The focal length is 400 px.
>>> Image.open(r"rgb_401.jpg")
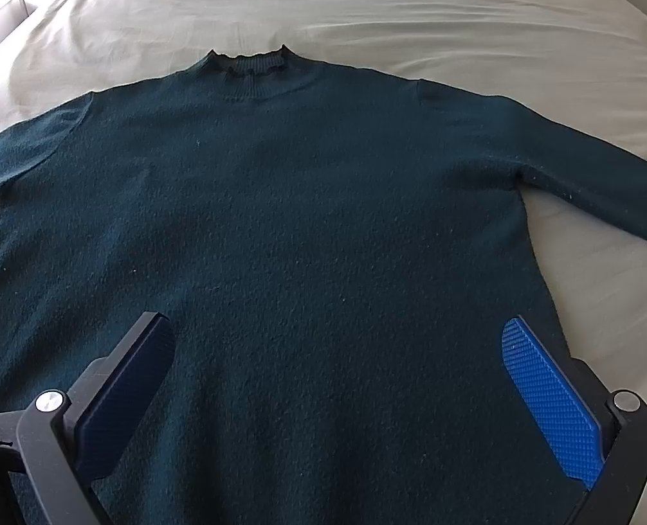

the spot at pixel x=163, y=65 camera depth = 44 cm
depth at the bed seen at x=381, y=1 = 58 cm
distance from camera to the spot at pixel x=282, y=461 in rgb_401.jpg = 21 cm
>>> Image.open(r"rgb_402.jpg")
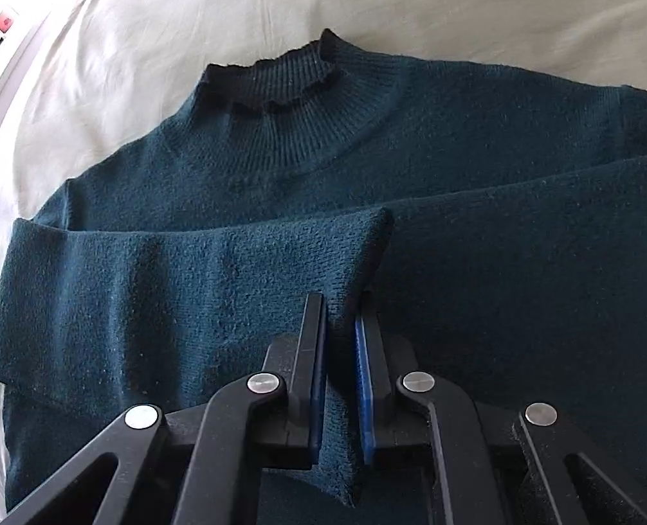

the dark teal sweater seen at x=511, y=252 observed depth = 15 cm
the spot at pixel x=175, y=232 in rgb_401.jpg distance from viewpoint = 29 cm
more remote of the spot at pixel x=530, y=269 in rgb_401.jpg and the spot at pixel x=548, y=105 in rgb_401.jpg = the spot at pixel x=548, y=105 in rgb_401.jpg
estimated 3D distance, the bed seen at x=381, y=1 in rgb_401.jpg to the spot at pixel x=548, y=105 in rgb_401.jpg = 36 cm
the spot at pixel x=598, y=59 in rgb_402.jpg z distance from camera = 15 cm
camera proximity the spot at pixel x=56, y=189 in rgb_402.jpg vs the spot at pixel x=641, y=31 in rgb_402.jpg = the spot at pixel x=641, y=31 in rgb_402.jpg
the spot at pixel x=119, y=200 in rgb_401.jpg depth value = 31 cm
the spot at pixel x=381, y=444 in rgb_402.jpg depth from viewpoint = 7 cm
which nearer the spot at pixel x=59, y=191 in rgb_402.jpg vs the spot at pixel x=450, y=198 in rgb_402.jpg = the spot at pixel x=450, y=198 in rgb_402.jpg
